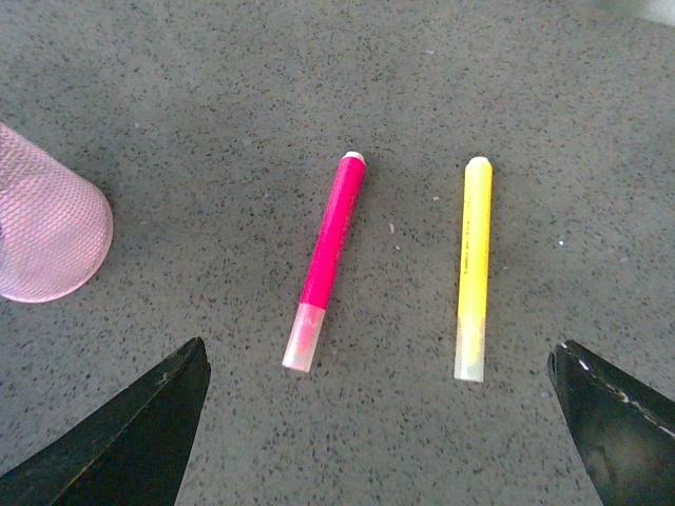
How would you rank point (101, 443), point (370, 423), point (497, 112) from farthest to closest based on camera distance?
point (497, 112) → point (370, 423) → point (101, 443)

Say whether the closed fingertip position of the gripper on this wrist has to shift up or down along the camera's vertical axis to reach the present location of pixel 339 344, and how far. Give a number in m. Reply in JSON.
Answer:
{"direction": "down", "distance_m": 0.026}

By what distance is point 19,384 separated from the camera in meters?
0.232

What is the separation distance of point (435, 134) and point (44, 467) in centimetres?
25.8

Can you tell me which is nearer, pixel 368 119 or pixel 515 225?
pixel 515 225

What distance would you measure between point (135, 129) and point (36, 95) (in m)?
0.077

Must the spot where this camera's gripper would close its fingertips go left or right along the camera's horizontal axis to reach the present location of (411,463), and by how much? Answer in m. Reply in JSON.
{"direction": "right", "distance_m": 0.031}

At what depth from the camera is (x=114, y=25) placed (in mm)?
297

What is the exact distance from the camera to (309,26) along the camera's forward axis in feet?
0.966

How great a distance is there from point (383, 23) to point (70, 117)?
0.223 metres

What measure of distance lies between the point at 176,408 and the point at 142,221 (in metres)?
0.198

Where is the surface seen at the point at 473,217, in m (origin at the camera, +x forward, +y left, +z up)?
(0.241, -0.078, 0.023)

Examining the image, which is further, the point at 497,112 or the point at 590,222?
the point at 497,112

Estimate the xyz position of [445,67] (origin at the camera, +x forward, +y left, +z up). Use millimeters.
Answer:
(283, -73, 129)

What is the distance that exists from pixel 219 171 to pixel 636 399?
0.242 metres

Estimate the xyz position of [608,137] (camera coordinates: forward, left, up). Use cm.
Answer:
(26.7, -17.3, 7.7)

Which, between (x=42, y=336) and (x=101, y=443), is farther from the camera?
(x=42, y=336)

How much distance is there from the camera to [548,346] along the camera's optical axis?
0.760ft

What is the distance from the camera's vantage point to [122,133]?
0.272 meters

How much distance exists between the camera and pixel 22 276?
0.666 feet

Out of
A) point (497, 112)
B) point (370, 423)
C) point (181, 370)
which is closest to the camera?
point (181, 370)

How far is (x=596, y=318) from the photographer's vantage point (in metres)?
0.235

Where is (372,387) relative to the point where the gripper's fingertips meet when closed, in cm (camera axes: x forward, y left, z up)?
(12.8, -1.1, -4.8)

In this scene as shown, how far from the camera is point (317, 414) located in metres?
0.225

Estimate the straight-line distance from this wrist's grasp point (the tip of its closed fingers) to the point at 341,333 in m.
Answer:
0.137

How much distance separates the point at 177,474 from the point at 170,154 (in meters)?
0.224

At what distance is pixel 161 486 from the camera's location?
8.2 cm
